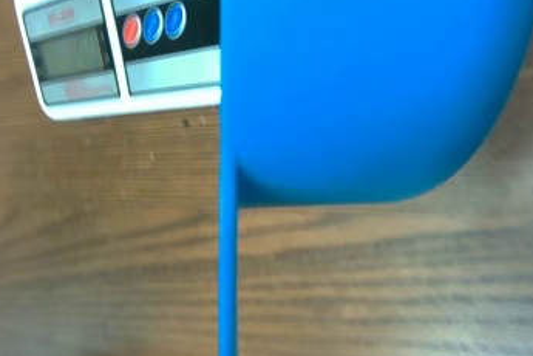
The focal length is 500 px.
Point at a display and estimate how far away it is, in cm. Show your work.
Location: (70, 56)
Endpoints: (66, 36), (76, 75)
Size in pixels = sqrt((76 - 66)^2 + (75 - 36)^2) = 40 px
True size ≈ 2.1 cm
Depth = focal length * true size / size in pixels = 500 * 2.1 / 40 = 26.2 cm
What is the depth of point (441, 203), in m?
0.195
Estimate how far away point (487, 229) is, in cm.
18.7
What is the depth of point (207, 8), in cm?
21.6
